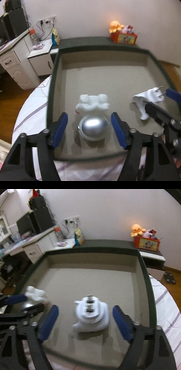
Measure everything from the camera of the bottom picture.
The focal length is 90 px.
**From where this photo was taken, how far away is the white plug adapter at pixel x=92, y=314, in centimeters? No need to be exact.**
Roughly 9 centimeters.

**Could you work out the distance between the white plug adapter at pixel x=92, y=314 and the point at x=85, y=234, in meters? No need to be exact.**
1.23 meters

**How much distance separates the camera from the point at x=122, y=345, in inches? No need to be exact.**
Estimated at 4 inches.

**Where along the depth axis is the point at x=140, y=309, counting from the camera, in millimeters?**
The point at x=140, y=309 sits about 122 millimeters away.

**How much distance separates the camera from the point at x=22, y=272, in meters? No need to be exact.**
1.40 meters from the camera.

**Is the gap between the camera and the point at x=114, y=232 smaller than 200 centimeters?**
Yep

